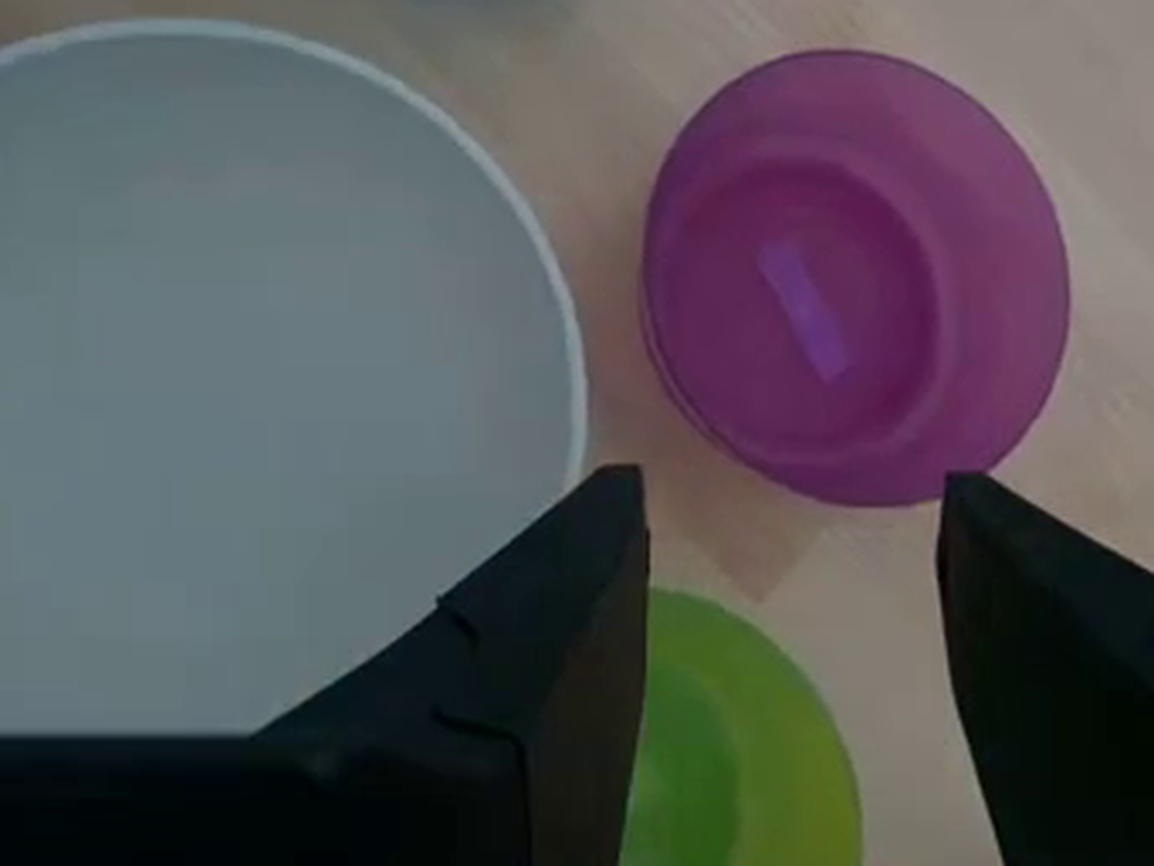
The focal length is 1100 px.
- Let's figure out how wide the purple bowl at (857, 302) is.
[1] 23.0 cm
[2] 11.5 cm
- 2
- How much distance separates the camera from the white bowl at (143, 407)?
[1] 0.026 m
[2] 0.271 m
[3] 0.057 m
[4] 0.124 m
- 2
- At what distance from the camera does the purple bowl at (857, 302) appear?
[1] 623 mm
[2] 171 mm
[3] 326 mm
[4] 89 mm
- 3
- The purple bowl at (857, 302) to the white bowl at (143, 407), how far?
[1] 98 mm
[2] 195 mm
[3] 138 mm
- 2
